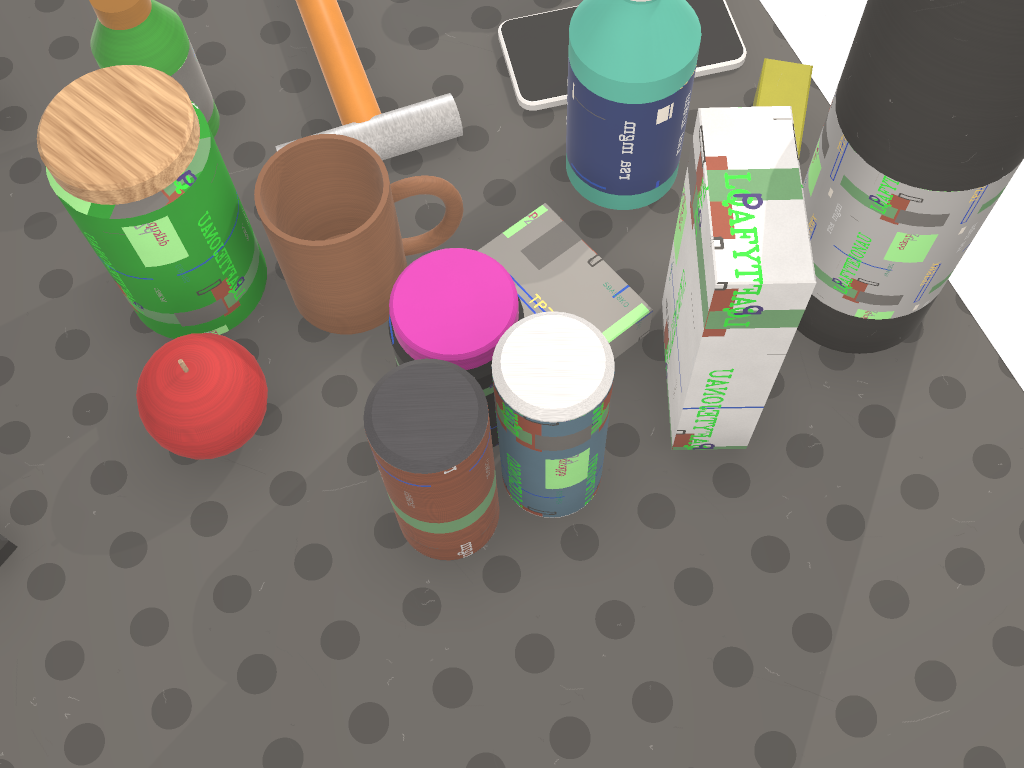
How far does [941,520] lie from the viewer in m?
0.59

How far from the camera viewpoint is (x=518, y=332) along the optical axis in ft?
1.61

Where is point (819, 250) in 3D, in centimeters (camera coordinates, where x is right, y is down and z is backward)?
(15.5, -6.7, -57.1)

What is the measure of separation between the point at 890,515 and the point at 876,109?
22.2 centimetres

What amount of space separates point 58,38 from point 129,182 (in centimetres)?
29.7

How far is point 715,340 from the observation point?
0.49 meters

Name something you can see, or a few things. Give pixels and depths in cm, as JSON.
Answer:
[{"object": "jar", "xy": [153, 199], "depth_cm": 52.8}, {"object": "can", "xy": [552, 411], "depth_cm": 47.5}]

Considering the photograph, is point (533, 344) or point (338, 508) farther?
point (338, 508)

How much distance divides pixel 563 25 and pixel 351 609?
39.4cm

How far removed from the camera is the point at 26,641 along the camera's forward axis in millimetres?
574

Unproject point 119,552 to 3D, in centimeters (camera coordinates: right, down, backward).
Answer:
(-20.6, 8.8, -59.3)

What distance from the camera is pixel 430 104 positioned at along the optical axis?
2.233 feet

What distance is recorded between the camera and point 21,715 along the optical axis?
21.97 inches

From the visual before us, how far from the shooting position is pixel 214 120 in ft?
2.30

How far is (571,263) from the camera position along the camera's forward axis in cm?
62.8

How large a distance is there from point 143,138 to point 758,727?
1.321 feet

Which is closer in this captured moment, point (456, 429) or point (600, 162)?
point (456, 429)
